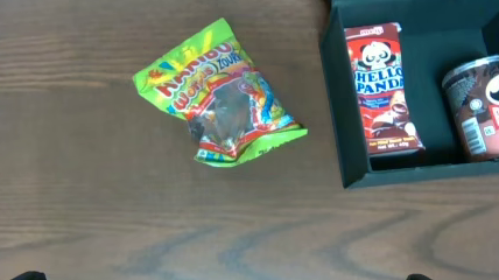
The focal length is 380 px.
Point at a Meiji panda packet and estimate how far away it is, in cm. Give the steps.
Location: (374, 51)
Edge pixels: (371, 26), (396, 153)
Apparent span = √((396 - 371)² + (153 - 26)²) = 129 px
Real span ≈ 13.9 cm
Depth = focal length · real span / apparent span = 380 · 13.9 / 129 = 40.9 cm
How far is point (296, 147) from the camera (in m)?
0.44
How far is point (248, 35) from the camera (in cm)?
47.5
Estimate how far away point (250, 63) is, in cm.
45.0
